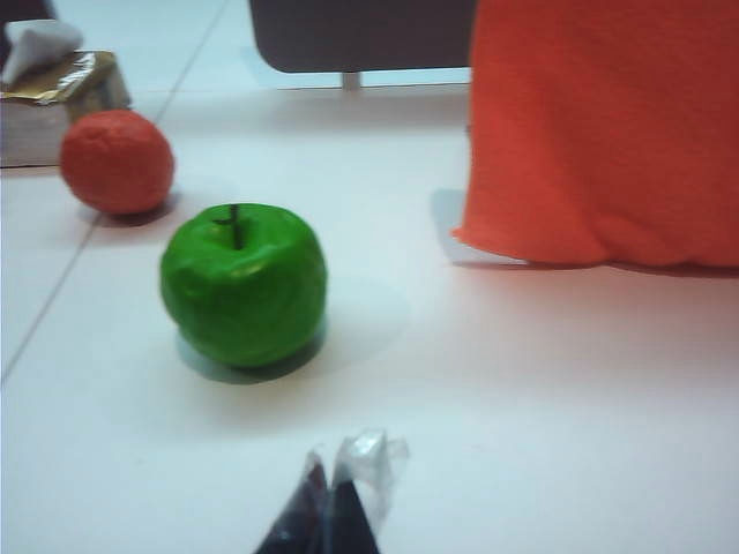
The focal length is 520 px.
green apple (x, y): (244, 283)
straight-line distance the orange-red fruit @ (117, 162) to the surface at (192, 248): 15 centimeters
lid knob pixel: not found
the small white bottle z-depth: not in this picture
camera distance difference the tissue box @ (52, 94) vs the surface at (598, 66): 16 centimeters
